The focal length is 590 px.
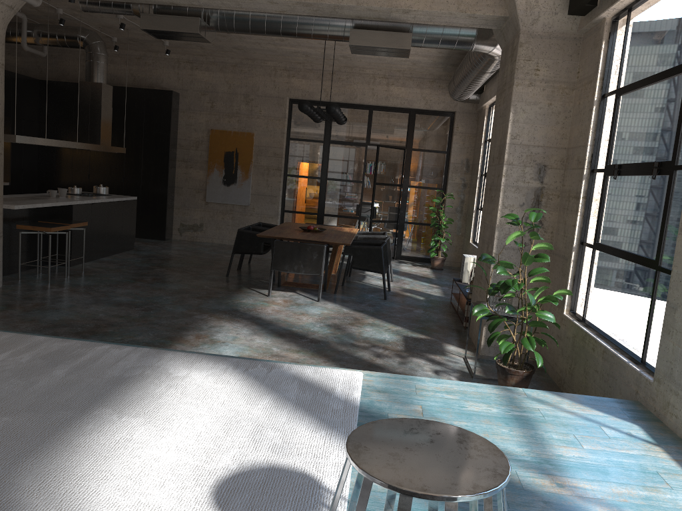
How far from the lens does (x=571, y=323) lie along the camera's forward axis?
16.4 feet

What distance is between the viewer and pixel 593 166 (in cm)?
503

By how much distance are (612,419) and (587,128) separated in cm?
278

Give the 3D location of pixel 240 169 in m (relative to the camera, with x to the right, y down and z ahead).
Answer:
(-2.08, -1.78, 12.20)

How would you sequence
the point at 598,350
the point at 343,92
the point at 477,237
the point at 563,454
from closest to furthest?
the point at 563,454, the point at 598,350, the point at 477,237, the point at 343,92

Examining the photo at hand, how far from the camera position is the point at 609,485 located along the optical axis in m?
2.53

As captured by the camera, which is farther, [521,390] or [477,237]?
[477,237]

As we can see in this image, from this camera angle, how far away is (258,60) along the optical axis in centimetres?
1189

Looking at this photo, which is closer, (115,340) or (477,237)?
(115,340)

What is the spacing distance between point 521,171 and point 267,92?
753 cm

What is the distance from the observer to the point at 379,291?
8.82 meters

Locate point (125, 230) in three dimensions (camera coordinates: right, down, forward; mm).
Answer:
(-3724, -432, 10208)

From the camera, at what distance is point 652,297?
3.72 metres

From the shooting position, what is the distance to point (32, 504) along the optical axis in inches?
79.2

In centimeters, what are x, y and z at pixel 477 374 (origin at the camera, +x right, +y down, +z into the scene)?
(123, 107, 531)

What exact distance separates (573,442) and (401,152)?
9.68 meters

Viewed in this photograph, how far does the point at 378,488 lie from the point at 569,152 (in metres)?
4.20

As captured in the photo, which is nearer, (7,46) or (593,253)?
(593,253)

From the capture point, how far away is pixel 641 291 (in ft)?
12.8

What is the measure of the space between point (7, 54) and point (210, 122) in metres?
4.50

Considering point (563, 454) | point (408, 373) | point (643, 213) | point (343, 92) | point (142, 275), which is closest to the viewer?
point (563, 454)

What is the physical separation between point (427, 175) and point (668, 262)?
8788 mm

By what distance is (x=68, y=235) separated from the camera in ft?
25.8
